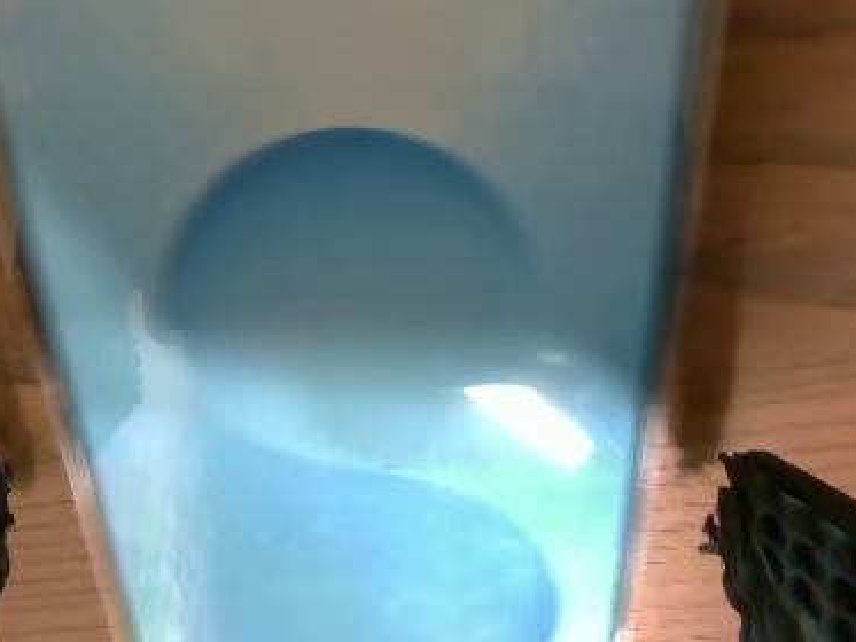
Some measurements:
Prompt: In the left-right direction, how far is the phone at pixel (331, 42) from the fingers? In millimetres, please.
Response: left: 2 millimetres

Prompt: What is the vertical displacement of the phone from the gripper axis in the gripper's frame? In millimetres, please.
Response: up: 56 millimetres

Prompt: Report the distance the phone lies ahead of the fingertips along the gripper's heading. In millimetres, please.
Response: 6 millimetres

